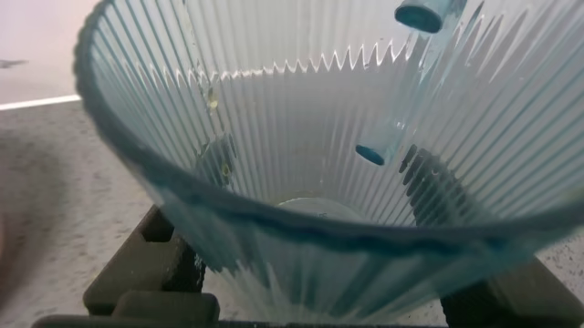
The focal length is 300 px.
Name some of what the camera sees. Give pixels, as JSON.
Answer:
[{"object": "cup", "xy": [310, 156]}]

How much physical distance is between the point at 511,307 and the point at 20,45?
0.314 m

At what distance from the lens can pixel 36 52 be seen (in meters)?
0.223

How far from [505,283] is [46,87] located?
0.323 metres

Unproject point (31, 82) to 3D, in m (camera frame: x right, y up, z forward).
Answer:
(-0.210, 0.069, 0.238)

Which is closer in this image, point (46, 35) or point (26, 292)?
point (26, 292)

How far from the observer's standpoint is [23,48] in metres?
0.218

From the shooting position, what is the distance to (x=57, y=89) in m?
0.249

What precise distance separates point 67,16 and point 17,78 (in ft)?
0.238

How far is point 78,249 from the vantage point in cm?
18.6

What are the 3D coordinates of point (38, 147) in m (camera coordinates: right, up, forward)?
(-0.194, 0.016, 0.226)

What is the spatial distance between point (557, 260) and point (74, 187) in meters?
0.338

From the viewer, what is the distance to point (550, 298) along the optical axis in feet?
0.212

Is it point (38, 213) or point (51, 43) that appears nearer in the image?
point (38, 213)

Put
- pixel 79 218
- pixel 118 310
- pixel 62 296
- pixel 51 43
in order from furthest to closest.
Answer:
pixel 51 43
pixel 79 218
pixel 62 296
pixel 118 310

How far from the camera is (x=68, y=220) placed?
7.71 inches

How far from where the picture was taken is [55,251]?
185mm

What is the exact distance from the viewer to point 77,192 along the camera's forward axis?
0.207 meters
